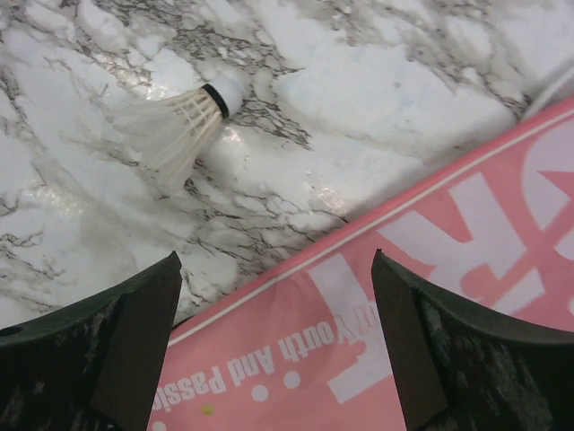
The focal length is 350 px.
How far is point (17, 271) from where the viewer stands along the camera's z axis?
256 mm

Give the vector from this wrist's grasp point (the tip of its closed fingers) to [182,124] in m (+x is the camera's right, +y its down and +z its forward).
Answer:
(-0.059, -0.076, 0.065)

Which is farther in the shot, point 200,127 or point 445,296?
point 200,127

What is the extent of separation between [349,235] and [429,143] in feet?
0.323

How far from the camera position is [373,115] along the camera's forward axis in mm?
266

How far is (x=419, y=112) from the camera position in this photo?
270 millimetres

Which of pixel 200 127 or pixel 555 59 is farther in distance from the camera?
pixel 555 59

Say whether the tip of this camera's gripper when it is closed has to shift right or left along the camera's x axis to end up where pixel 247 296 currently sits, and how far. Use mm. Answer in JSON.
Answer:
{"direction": "left", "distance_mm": 24}

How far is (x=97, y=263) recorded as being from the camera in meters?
0.261

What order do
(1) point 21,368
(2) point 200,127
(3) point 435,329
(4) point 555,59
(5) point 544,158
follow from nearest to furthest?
(1) point 21,368
(3) point 435,329
(2) point 200,127
(5) point 544,158
(4) point 555,59

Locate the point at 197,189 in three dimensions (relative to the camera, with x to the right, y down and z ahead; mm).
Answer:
(-68, -20, 261)

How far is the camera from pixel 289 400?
9.84 inches

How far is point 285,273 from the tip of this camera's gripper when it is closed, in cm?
10.9

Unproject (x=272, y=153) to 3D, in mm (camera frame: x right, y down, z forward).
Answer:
(-13, -48, 263)

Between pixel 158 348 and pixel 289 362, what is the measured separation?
14.6cm

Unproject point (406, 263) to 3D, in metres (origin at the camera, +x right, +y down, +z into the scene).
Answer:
(0.085, 0.033, 0.255)

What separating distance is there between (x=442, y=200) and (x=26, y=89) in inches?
11.89

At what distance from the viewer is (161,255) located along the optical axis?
10.43 inches

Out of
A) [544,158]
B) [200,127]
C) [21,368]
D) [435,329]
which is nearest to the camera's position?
[21,368]

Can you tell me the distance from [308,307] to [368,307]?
0.140ft

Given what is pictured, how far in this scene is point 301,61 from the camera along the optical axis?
0.840 feet

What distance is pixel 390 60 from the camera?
0.860ft

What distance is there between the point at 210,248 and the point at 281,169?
80mm

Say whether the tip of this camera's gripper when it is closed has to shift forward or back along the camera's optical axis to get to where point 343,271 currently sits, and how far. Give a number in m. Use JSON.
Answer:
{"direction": "forward", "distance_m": 0.104}

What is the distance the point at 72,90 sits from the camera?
0.243 metres

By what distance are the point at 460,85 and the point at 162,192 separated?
24.1cm

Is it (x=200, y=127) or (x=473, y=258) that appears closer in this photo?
(x=200, y=127)
